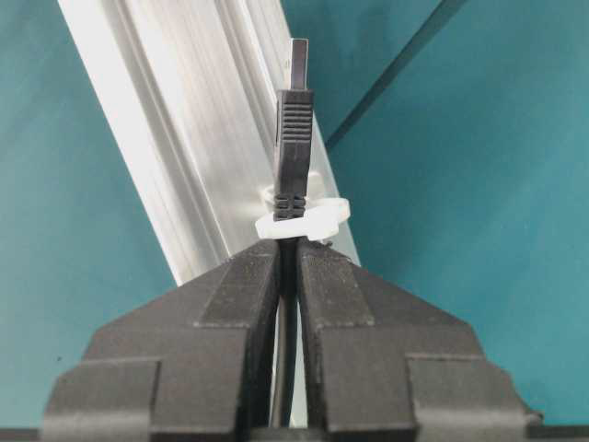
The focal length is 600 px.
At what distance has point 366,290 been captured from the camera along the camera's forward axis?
104mm

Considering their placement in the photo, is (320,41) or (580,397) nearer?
(320,41)

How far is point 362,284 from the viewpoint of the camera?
10.8 centimetres

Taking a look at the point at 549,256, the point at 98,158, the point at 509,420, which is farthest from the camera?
the point at 549,256

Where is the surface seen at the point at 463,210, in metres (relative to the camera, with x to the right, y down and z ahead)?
(0.069, -0.008, 0.239)

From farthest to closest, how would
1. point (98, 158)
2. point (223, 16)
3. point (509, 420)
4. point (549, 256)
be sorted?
point (549, 256) > point (98, 158) > point (223, 16) > point (509, 420)

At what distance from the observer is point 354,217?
23.0cm

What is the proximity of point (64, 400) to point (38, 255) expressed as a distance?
6.14 inches

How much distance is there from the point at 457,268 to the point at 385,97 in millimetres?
77

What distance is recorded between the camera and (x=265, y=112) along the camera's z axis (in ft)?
0.596

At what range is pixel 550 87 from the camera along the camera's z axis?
0.762 feet

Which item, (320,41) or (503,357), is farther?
(503,357)

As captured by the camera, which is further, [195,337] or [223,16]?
[223,16]

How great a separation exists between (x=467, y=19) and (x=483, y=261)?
95 mm

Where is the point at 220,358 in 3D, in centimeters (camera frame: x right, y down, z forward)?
(-0.9, 1.6, 7.5)

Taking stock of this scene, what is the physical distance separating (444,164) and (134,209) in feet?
0.388

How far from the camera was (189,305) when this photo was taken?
96 mm

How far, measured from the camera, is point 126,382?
7.0cm

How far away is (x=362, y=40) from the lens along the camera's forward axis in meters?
0.213

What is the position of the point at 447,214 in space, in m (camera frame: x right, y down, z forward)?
(0.062, -0.006, 0.238)

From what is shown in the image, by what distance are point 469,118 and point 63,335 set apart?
173 millimetres

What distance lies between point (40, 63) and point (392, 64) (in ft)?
0.396

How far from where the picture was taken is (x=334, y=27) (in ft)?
0.687
